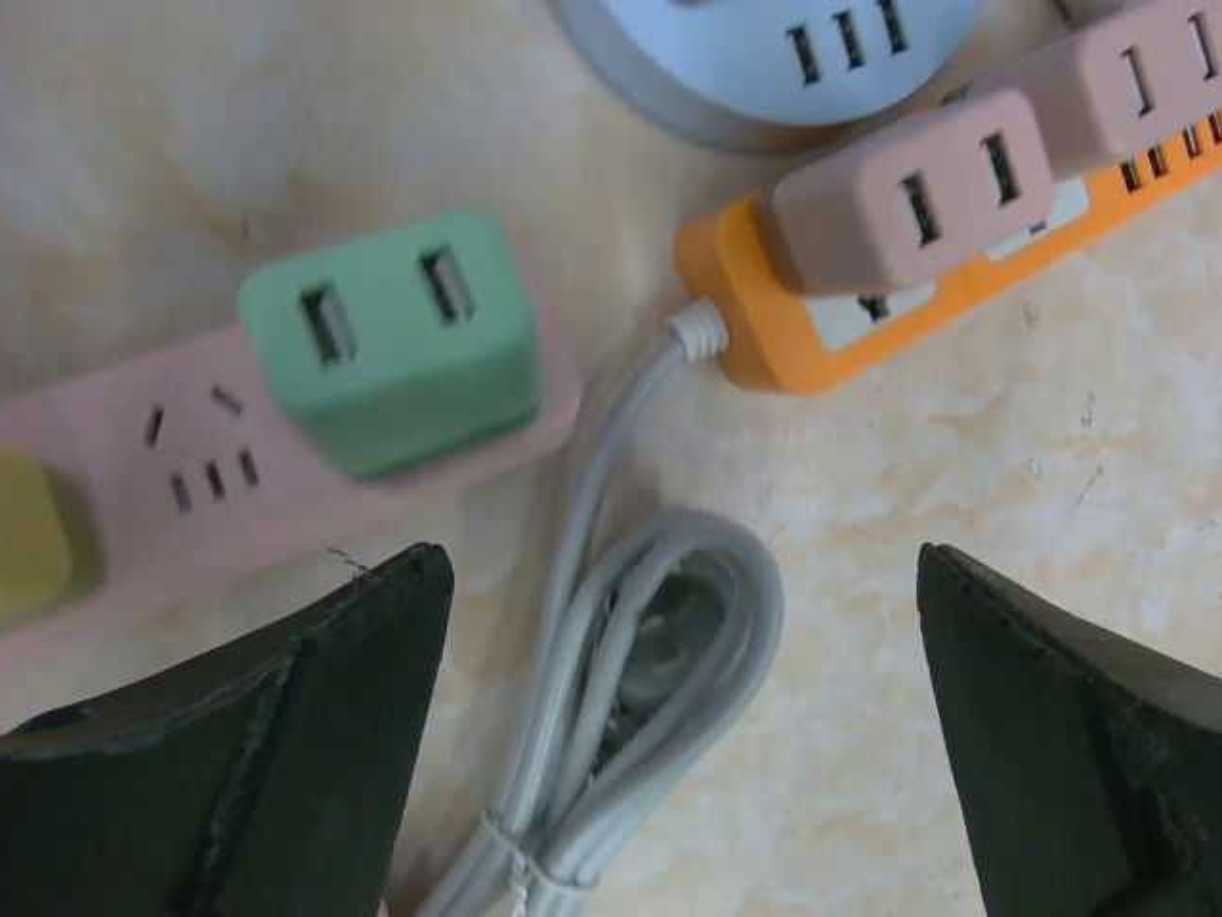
Which way would a fan aimed from the pink power strip @ (186, 488) at the orange power strip @ (778, 352) push the air, right or left as seen by the camera?
Answer:
right
Suppose the green plug and the orange power strip @ (778, 352) were aligned directly in front of the lens, one behind the other. Which would be hidden, the orange power strip @ (778, 352) or the green plug?
Answer:
the orange power strip
If x-coordinates increased from the right edge toward the left edge, would the green plug have a higher x-coordinate than the pink power strip @ (186, 488)?
Answer:
no
Someone ordered these by distance from the lens, farthest first: the green plug, then the orange power strip @ (778, 352). Is that wrong or correct?
Answer:
wrong
If x increases rightward in the image, is the image x of the orange power strip @ (778, 352) minus the image x of the green plug negative or positive?
Answer:
positive
If you convert top-origin pixel y to y-up coordinates using y' = height - y, which has the larger y', the green plug or the pink power strip @ (186, 488)?
Answer:
the green plug
